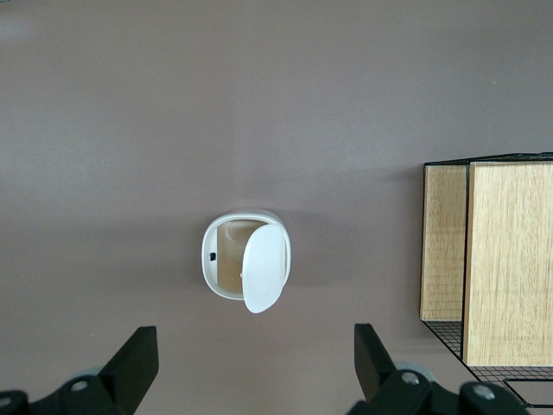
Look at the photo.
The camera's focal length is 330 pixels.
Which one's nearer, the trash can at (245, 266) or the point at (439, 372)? the trash can at (245, 266)
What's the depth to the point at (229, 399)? approx. 660mm
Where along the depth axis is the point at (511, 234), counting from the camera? approx. 459mm
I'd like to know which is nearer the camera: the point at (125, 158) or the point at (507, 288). the point at (507, 288)
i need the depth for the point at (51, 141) approx. 619mm
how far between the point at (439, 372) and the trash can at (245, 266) approx. 489mm
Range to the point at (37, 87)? approx. 611mm
